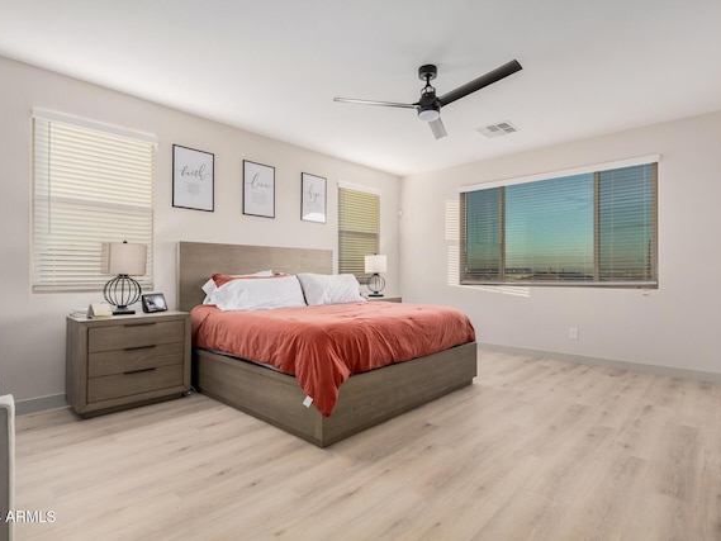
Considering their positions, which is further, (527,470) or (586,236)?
(586,236)

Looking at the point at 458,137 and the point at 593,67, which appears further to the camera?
the point at 458,137

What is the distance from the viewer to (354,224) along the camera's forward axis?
5583 mm

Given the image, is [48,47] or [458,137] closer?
[48,47]

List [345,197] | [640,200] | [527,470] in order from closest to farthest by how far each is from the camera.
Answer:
[527,470] → [640,200] → [345,197]

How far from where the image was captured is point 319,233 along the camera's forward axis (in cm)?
510

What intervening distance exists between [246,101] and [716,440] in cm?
425

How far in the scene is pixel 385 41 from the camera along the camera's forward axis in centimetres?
260

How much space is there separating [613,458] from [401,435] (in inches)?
47.5

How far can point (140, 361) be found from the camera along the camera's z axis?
120 inches

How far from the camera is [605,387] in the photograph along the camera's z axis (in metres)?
3.54

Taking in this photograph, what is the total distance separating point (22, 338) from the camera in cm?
297

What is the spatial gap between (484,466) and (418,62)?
2.65 meters

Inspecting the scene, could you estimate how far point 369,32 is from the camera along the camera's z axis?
2.51 m

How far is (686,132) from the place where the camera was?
3.81 meters

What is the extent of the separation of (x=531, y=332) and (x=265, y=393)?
11.3 ft

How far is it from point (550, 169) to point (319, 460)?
419 cm

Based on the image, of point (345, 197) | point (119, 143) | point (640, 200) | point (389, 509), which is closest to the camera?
point (389, 509)

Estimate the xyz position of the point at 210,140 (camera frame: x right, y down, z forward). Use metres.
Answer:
(-1.48, -1.30, 4.02)

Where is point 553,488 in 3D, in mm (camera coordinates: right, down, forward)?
(930, 1051, 1907)

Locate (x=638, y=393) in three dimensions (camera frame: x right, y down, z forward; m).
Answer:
(2.37, 1.05, 3.35)

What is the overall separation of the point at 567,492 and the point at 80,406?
9.94ft

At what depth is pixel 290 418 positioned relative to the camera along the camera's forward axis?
8.33 ft
